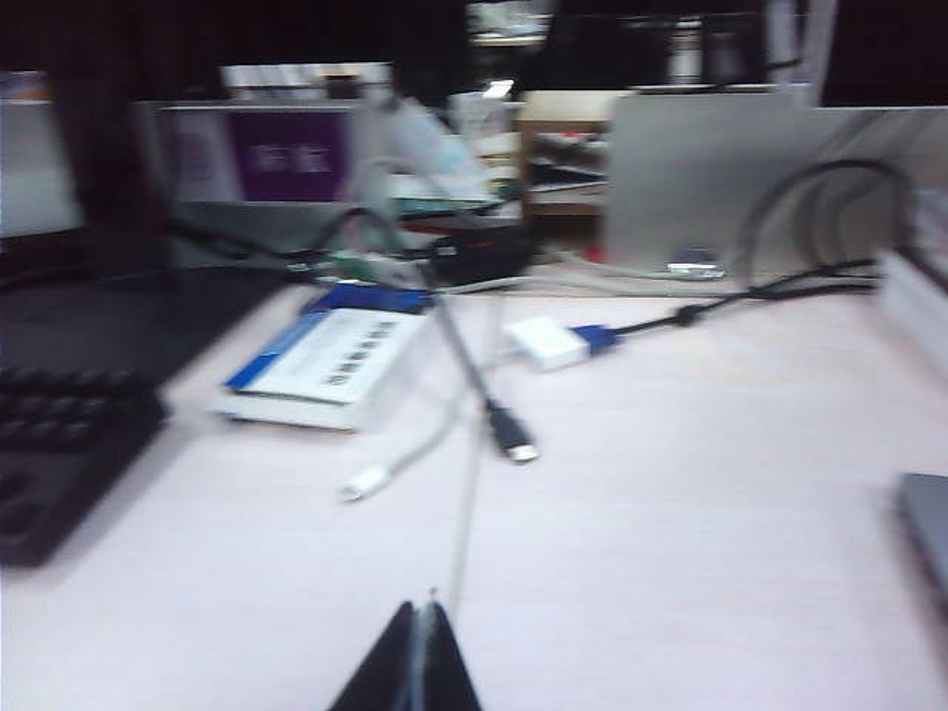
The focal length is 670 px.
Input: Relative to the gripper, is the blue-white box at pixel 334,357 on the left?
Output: yes
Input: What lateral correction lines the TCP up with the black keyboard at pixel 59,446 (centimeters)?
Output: About 22.7 cm to the left, I think.
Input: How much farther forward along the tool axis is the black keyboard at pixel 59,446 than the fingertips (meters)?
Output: 0.234 m ahead.
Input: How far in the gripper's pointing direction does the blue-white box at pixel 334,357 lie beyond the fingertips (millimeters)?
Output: 346 mm or so.
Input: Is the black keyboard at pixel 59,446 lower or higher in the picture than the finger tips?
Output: In the picture, the black keyboard at pixel 59,446 appears higher than the finger tips.
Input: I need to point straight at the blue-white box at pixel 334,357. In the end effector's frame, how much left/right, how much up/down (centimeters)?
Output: Go 10.1 cm to the left and 14.9 cm down.
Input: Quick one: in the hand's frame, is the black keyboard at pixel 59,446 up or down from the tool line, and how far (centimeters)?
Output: The gripper's vertical error to the black keyboard at pixel 59,446, expressed in its own frame, is 14.3 cm down.
